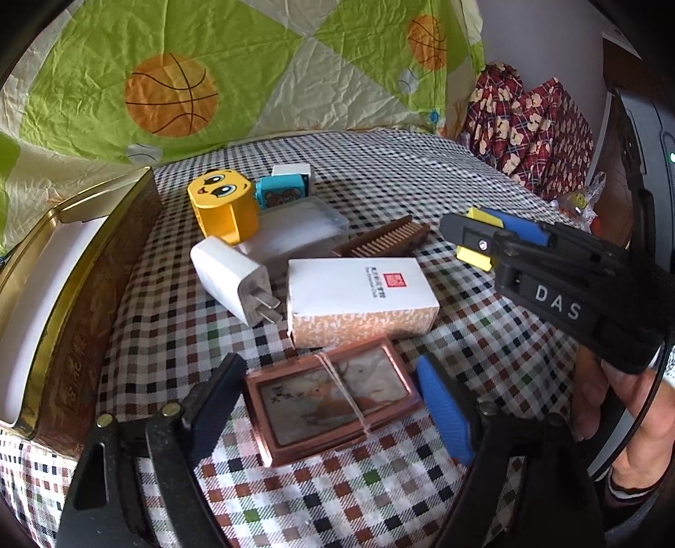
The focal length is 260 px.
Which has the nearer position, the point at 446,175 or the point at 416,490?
the point at 416,490

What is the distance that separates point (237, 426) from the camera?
0.332ft

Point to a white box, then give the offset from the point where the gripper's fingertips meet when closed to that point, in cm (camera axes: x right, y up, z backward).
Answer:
[359, 295], offset (1.5, 3.1, 0.4)

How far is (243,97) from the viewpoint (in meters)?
0.324

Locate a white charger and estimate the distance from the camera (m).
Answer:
(232, 278), 0.118 m

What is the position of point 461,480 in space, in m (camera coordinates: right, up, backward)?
(0.061, -0.089, -0.083)

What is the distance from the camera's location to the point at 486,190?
31.9cm

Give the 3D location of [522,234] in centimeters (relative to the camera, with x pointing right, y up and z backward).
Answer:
(12.8, 3.6, -13.4)

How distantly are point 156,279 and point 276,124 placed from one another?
1.226ft

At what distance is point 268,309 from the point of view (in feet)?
0.441

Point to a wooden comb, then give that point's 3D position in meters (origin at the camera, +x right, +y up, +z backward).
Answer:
[388,240], at (0.044, 0.036, -0.188)

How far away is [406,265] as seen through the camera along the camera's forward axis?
5.71 inches

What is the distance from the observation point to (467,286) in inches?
6.73

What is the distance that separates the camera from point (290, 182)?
20.9 cm

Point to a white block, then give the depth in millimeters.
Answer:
[291,170], 232 millimeters

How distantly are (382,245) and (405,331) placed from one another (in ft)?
0.239

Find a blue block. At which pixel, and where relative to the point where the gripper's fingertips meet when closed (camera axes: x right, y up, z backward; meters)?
(282, 194), offset (-0.040, 0.114, -0.076)

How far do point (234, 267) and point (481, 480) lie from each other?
0.129 metres

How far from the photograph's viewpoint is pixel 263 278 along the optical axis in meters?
0.129

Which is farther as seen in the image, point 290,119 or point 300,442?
point 290,119

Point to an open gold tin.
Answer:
[63,304]

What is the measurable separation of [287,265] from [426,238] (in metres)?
0.124

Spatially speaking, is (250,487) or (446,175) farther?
(446,175)
